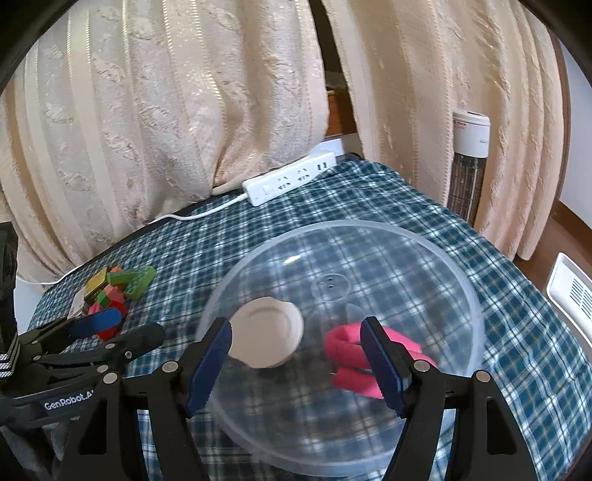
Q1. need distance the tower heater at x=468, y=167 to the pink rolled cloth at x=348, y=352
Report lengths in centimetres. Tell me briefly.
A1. Somewhere around 53.5 cm.

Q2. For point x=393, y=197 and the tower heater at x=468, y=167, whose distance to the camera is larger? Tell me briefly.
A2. I'd go with the tower heater at x=468, y=167.

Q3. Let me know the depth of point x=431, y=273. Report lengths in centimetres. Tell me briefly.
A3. I'd estimate 19.9 cm.

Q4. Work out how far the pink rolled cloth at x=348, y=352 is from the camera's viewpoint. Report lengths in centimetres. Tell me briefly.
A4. It's about 13.9 cm away.

